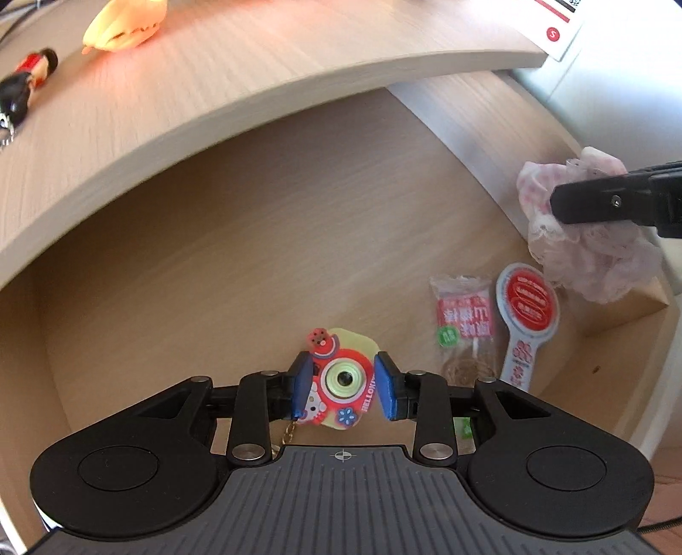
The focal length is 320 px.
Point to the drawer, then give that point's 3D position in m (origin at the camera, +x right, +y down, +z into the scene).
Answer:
(255,239), at (-0.052, -0.027, 0.185)

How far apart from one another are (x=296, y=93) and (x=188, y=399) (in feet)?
0.32

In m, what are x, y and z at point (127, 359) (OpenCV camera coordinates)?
(-0.125, 0.042, 0.152)

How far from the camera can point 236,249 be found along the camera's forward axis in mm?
181

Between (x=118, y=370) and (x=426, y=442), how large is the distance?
17.2 cm

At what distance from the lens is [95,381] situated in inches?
5.66

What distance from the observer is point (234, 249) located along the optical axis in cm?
18.1

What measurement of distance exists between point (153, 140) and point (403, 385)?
0.366 feet

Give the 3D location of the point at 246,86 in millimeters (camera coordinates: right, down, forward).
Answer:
(-30, -61, 82)

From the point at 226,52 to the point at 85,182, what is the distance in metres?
0.07

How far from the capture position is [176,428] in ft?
0.21

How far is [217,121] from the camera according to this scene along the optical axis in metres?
0.08

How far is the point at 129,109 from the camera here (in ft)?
0.25

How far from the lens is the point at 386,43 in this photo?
0.10m

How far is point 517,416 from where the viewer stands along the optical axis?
7.5cm

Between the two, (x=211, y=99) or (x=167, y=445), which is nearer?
(x=167, y=445)

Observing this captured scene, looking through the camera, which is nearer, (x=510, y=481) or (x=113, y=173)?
(x=510, y=481)

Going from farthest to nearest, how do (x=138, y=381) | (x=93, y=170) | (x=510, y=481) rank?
(x=138, y=381), (x=93, y=170), (x=510, y=481)
